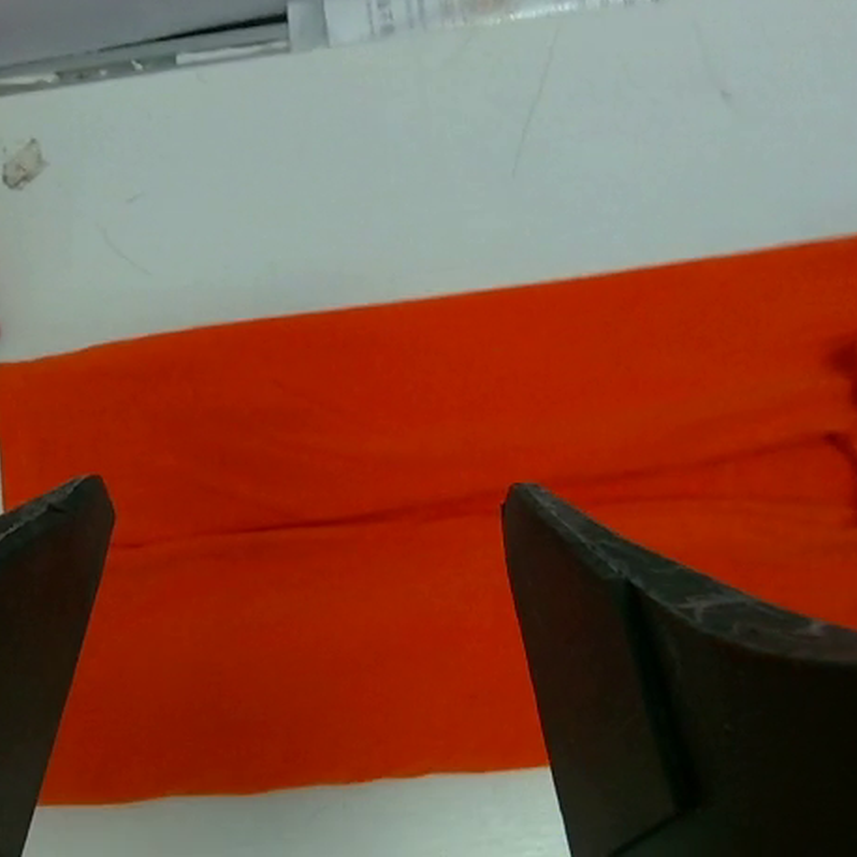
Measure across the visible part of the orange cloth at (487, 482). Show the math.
Actual size ≈ 20.9 cm
Opposite edges: (460, 297), (530, 763)
Size in pixels = √((530 - 460)² + (763 - 297)²) = 471 px
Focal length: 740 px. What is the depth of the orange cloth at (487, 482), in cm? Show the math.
Depth = focal length × actual size / size in pixels = 740 × 20.9 / 471 = 32.8 cm
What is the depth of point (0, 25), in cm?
42.1
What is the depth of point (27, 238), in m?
0.397
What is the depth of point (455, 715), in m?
0.307
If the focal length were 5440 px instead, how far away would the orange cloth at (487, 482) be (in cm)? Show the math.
Depth = focal length × actual size / size in pixels = 5440 × 20.9 / 471 = 241.4 cm
